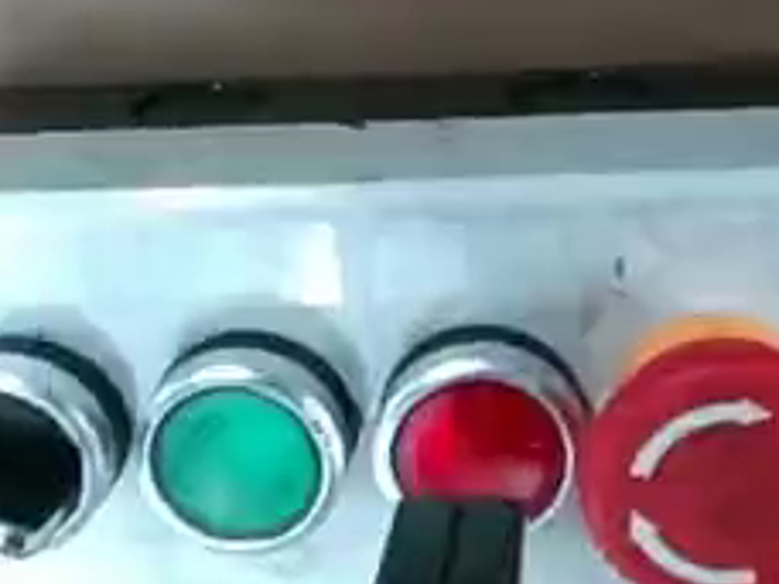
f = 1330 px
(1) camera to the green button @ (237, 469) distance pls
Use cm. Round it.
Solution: 18 cm
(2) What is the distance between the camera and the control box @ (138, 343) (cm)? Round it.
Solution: 19 cm
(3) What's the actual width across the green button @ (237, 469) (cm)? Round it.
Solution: 2 cm
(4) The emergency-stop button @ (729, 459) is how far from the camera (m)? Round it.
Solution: 0.17 m
